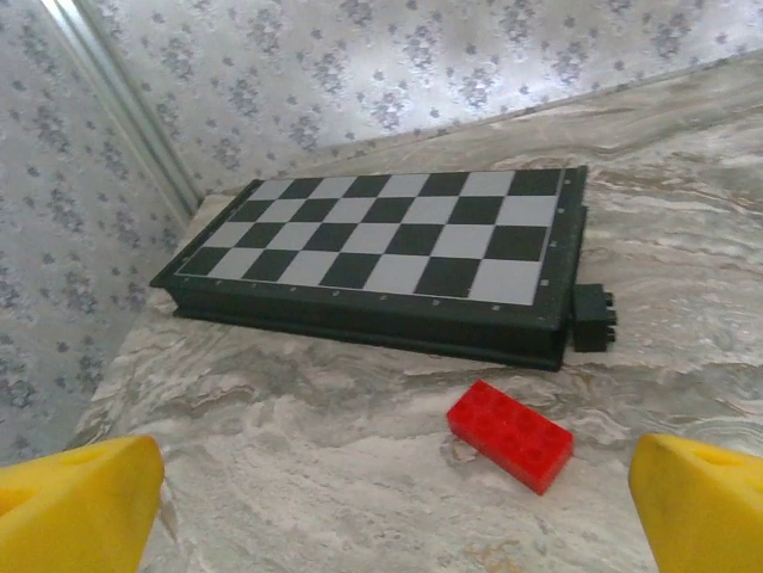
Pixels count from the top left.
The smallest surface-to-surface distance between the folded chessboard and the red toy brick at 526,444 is 1.2 inches.
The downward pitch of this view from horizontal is 39 deg.
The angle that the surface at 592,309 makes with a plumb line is 85 deg.
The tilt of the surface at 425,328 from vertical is 1 deg.
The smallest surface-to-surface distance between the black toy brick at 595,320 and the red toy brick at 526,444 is 2.4 inches.
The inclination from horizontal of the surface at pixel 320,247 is 0 deg.
